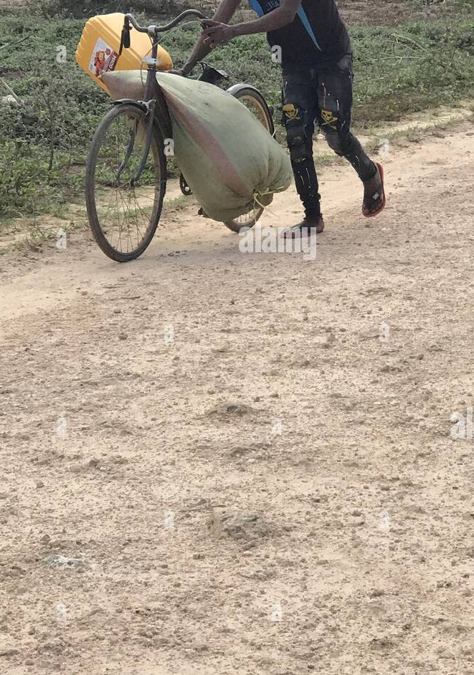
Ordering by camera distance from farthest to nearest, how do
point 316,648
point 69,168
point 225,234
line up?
point 69,168 → point 225,234 → point 316,648

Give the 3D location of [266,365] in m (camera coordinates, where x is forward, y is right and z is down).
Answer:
(4.80, 0.11, 0.11)

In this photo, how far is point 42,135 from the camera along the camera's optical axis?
8863mm

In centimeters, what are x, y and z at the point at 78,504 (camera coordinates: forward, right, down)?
(373, -47, 50)

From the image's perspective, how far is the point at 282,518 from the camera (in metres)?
3.62

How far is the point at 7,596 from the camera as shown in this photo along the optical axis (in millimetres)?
3257

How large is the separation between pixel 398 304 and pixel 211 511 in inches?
83.0

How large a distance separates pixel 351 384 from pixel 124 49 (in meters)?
2.53

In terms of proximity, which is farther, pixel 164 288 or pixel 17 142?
pixel 17 142

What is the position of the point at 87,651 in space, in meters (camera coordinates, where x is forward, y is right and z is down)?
(3.01, -0.36, 0.75)

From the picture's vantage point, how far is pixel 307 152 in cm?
650

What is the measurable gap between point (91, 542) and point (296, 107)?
343cm

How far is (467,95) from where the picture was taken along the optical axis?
1107 centimetres

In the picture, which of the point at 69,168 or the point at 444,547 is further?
the point at 69,168

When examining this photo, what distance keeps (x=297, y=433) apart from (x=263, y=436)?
12 cm

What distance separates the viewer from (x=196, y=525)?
360cm

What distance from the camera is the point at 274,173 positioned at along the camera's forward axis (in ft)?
21.1

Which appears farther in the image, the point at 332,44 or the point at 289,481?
the point at 332,44

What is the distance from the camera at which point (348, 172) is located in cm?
832

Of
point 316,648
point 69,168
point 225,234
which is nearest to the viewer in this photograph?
point 316,648

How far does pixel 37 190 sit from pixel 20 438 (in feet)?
11.9

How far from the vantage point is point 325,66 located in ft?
20.7

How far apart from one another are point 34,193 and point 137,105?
1.69 m
